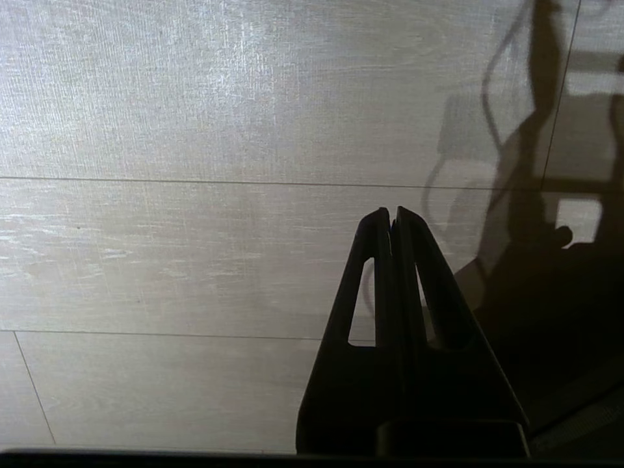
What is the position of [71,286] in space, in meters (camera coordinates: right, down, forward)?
(-0.282, 0.062, 0.526)

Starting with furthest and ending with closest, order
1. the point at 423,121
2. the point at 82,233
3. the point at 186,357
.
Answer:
the point at 186,357
the point at 82,233
the point at 423,121

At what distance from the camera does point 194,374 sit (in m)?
0.563

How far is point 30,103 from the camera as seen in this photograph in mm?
441

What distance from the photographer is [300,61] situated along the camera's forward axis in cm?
39.5

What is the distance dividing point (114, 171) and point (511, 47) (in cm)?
40.8

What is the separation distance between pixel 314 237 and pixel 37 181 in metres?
0.297

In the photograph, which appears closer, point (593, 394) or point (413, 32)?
point (593, 394)

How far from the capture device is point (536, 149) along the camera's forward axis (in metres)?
0.401

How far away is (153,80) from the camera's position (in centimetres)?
41.7

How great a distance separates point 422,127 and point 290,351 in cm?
31.2

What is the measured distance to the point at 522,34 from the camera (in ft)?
1.191

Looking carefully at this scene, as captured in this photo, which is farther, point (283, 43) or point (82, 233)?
point (82, 233)

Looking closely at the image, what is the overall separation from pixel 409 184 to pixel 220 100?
0.204 metres

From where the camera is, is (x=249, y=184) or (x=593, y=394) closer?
(x=593, y=394)

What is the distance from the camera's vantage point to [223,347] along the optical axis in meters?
0.539

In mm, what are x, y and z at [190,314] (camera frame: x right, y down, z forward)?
(-145, 97, 524)

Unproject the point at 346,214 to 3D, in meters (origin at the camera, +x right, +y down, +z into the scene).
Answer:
(0.037, -0.021, 0.450)

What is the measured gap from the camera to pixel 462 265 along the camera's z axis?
45.9cm

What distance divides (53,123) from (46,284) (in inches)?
7.74

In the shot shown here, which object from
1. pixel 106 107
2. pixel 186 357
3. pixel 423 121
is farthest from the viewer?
pixel 186 357

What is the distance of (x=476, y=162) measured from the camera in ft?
1.354

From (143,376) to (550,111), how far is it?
0.572 m
